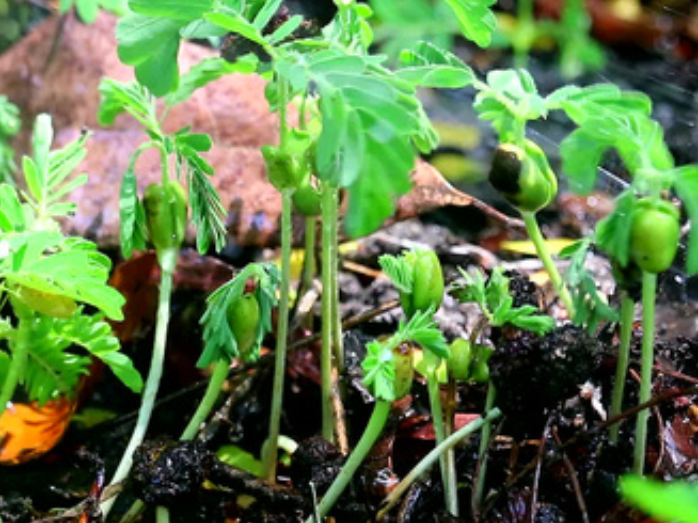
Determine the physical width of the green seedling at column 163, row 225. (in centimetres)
2.1 centimetres.
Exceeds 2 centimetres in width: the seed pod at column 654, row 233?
No.
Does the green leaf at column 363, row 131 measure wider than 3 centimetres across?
No.
